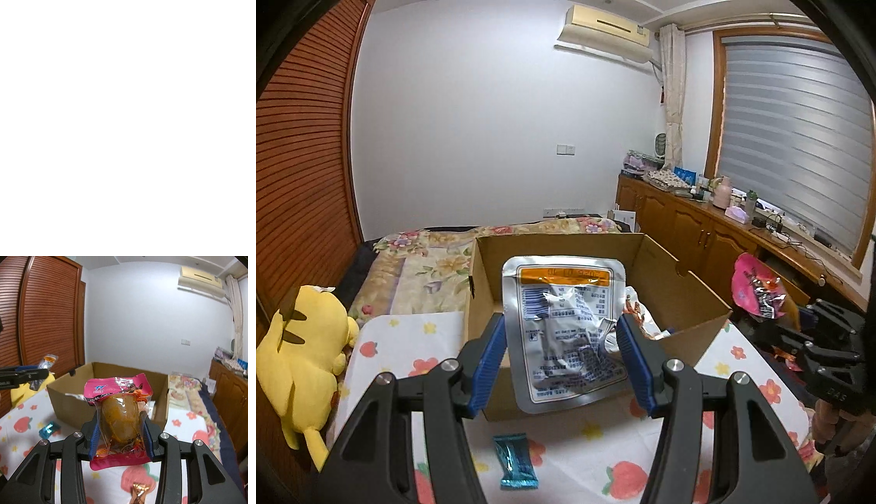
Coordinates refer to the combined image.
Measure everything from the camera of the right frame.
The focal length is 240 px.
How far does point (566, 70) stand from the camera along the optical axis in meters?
1.59

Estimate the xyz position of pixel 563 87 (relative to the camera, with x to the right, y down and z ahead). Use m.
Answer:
(0.001, -1.457, 1.674)

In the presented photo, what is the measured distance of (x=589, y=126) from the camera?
76.12 inches

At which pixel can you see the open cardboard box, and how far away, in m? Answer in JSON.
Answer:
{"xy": [677, 311], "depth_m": 0.337}

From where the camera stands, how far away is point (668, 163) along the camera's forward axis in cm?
189.3

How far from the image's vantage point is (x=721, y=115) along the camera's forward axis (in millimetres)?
1396

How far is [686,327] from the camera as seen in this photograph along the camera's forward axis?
0.32 m

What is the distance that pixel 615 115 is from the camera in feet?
6.36

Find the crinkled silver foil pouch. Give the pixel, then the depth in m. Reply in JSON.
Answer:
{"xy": [566, 330], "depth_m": 0.108}

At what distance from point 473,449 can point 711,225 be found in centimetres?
161.4

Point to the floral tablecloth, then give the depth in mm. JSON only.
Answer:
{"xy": [411, 349], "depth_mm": 282}

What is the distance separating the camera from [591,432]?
8.61 inches

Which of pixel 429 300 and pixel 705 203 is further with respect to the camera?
pixel 705 203

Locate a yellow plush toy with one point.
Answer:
(302, 349)

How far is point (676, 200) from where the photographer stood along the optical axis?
5.252ft

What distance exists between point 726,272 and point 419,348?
1.56 metres

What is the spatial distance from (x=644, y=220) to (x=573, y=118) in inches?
43.44

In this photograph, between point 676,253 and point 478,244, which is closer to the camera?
point 478,244

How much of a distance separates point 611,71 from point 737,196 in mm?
1562

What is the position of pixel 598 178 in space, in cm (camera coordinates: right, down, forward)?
(33.5, -76.4, 223.5)

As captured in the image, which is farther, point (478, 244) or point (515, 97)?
point (515, 97)
